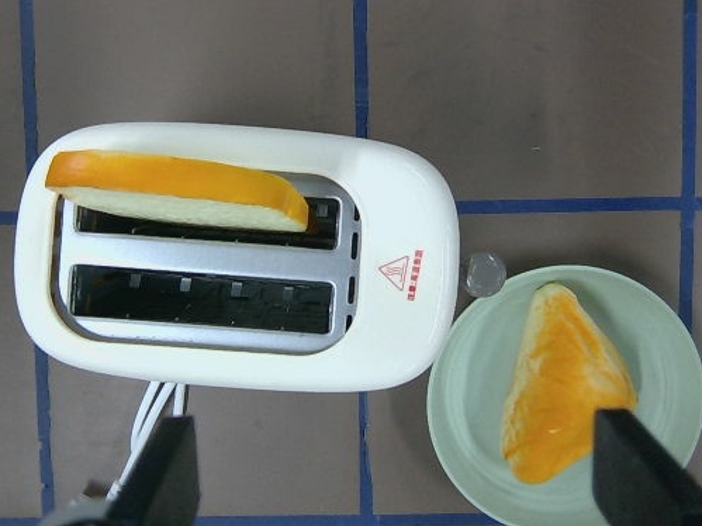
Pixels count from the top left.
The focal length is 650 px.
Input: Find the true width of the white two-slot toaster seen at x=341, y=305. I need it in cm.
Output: 12.9 cm
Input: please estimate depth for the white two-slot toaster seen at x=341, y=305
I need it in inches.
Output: 12.8 in
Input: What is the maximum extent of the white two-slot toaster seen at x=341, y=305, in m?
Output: 0.220 m
